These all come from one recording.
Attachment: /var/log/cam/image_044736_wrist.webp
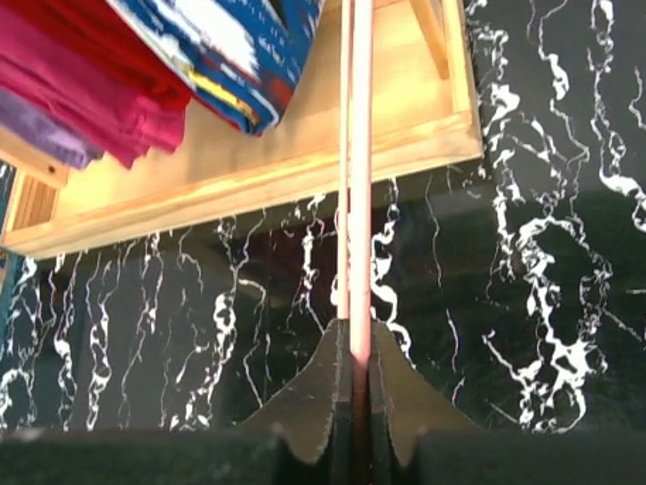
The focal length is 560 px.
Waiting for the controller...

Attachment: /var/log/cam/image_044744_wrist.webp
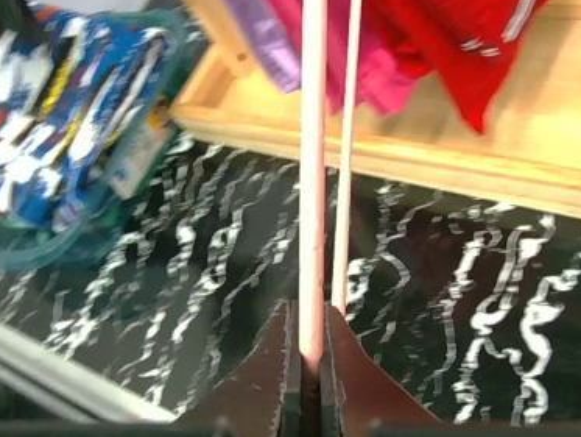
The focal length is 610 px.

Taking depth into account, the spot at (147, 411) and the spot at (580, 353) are 40 cm apart.
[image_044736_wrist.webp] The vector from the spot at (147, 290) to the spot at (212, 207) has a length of 12 cm.
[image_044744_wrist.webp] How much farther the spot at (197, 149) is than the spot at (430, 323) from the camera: 24 cm.
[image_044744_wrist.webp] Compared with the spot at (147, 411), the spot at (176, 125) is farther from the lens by 17 cm.
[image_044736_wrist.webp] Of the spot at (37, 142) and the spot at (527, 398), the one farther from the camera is the spot at (37, 142).
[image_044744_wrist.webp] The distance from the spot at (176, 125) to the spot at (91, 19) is 16 cm.
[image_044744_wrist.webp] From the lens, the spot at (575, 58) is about 59 cm away.
